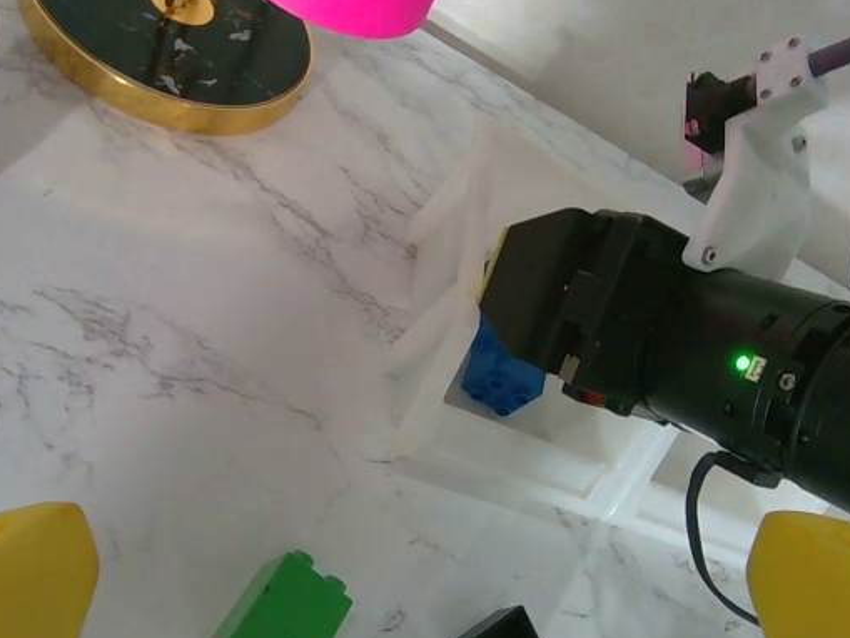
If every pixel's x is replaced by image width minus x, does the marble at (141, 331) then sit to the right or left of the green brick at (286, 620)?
right

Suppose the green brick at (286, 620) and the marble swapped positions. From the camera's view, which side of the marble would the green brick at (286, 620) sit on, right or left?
left

